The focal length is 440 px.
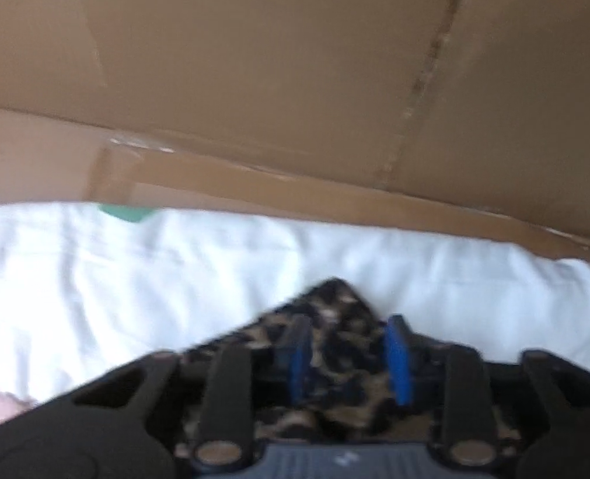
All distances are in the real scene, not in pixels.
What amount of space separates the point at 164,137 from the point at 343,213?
13.7 cm

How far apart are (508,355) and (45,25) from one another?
1.119 feet

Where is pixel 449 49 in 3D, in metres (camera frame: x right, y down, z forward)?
(0.059, -0.074, 0.150)

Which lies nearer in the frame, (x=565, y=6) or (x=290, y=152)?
(x=565, y=6)

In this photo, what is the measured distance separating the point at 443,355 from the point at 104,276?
21.1 centimetres

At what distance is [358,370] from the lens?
198mm

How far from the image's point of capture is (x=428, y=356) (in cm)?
9.8

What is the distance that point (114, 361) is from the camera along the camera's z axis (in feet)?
0.744

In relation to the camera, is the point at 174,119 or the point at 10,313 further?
the point at 174,119

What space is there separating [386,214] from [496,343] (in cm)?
11.0

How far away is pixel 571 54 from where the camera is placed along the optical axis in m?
0.125

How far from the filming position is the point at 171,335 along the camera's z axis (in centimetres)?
23.4

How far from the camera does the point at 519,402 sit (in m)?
0.076

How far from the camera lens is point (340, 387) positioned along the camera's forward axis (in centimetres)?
19.5

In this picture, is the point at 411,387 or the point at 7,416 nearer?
the point at 411,387

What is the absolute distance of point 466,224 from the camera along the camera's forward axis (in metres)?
0.281

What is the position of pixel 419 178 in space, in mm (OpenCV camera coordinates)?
(78, -39, 264)

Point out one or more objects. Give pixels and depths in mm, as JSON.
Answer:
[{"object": "flattened cardboard box", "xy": [292, 45], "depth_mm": 210}]
